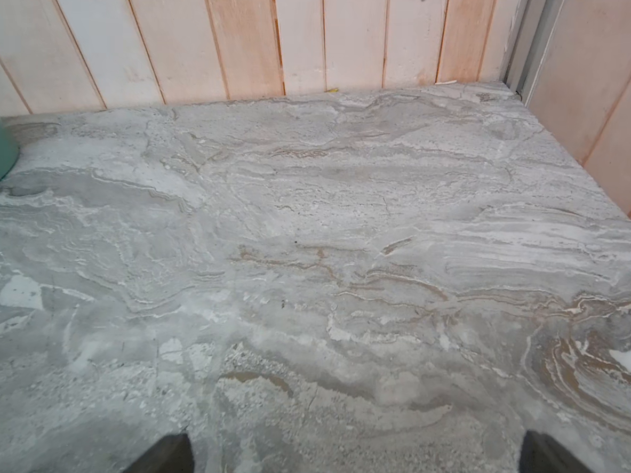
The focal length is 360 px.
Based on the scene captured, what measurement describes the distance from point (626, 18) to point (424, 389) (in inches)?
13.88

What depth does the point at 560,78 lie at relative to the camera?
0.367 m

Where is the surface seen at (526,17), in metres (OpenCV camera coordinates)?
(0.233, -0.225, 0.374)

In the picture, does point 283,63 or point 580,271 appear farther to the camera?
point 283,63

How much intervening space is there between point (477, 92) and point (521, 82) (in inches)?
2.58

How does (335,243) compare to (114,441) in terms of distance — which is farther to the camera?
(335,243)

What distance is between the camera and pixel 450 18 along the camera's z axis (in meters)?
0.380

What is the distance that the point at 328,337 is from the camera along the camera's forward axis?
20.3cm

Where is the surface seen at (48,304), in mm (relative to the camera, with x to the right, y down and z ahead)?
(-160, 39, 238)

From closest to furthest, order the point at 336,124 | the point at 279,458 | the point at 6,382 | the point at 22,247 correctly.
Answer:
the point at 279,458, the point at 6,382, the point at 22,247, the point at 336,124

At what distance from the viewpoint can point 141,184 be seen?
0.315m

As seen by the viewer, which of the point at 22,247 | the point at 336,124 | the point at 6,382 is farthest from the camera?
the point at 336,124

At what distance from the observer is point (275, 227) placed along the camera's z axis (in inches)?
10.60

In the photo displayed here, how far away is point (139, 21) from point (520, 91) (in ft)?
1.388

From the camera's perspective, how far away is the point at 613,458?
0.482 feet

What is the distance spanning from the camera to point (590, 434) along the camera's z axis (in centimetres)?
15.5

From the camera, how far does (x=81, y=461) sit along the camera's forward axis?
17.4 cm

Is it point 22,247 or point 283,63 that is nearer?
point 22,247

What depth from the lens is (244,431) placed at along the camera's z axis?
0.173 metres

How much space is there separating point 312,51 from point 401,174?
0.189 m

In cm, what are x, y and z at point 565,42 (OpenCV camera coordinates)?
(26.7, -19.3, 35.7)

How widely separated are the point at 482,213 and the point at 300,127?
195 mm

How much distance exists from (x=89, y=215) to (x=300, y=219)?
0.158m
